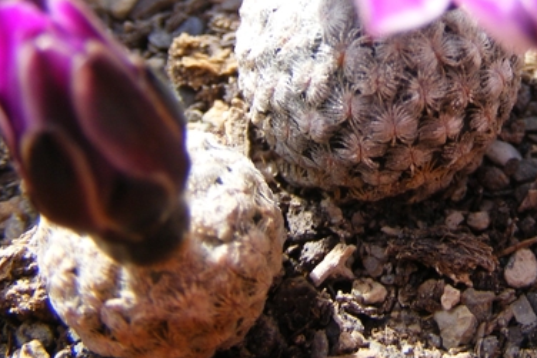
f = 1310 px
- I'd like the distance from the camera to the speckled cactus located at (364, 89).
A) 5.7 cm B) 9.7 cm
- B) 9.7 cm
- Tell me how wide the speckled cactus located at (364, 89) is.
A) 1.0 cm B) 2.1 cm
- B) 2.1 cm
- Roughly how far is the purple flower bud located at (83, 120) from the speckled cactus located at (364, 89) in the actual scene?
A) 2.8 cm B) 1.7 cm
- A) 2.8 cm
